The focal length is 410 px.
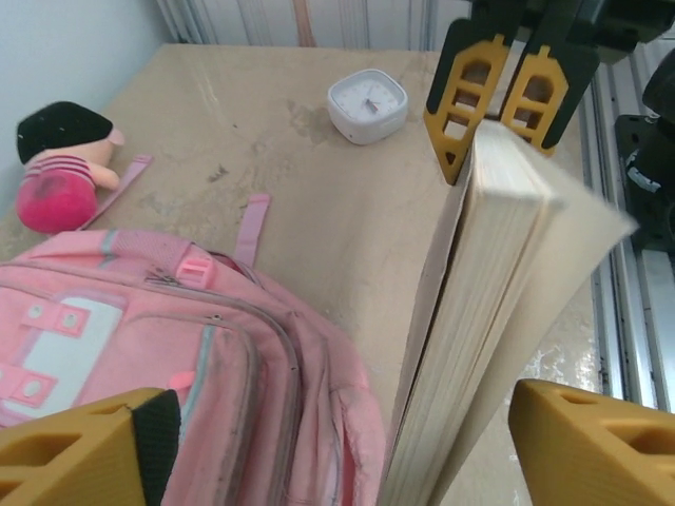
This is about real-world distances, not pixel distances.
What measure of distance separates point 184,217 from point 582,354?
439 mm

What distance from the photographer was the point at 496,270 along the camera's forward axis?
0.068 metres

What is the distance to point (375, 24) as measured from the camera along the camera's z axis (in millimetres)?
716

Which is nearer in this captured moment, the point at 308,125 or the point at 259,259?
the point at 259,259

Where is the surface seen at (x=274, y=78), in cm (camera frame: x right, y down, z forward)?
(-9.5, -27.9, 65.9)

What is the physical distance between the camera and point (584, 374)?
0.338 m

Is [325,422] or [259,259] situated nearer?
[325,422]

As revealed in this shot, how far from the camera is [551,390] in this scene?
0.268 ft

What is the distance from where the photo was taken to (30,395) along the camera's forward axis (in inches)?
12.36

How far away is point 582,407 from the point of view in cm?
7.4

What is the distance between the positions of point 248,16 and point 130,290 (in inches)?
24.67

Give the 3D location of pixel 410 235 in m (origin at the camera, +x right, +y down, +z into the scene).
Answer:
(0.082, -0.019, 0.442)

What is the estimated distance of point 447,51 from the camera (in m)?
0.161

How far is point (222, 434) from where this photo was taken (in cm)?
27.5

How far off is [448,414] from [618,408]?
0.099 ft

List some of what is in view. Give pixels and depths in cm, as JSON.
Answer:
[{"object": "white rounded-square box", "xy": [366, 104], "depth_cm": 53.3}]

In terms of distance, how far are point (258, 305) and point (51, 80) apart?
1.868 ft

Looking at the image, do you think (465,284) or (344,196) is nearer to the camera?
(465,284)
